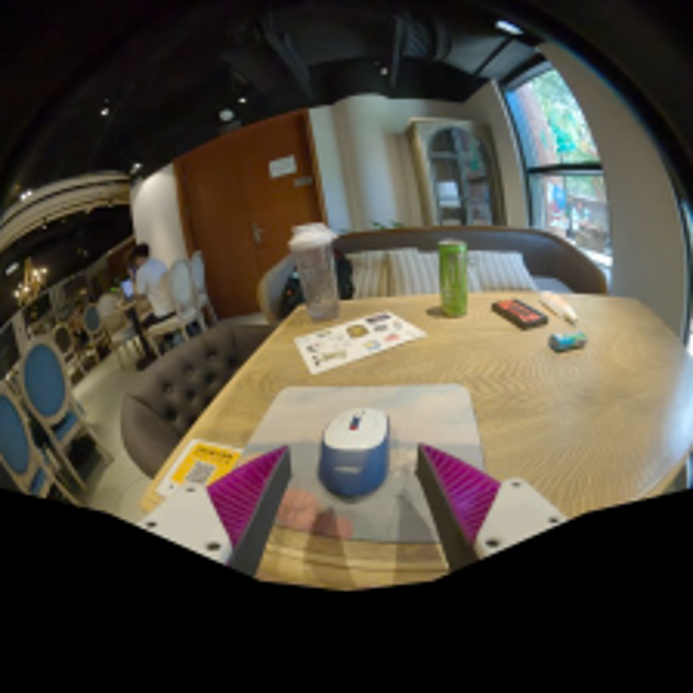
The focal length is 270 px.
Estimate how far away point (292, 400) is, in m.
0.368
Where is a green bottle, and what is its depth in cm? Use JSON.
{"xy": [453, 276], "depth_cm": 49.3}
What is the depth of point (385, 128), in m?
2.243
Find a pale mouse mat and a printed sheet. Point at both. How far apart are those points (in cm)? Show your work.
Pale mouse mat: at (397, 406), depth ≈ 32.1 cm
Printed sheet: at (357, 341), depth ≈ 49.7 cm
Difference across the image ≈ 9.2 cm
Depth difference = 49.7 − 32.1 = 17.6 cm
Total distance = √(difference across the image² + depth difference²) = √(9.2² + 17.6²) = 19.9 cm
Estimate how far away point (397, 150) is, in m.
2.349
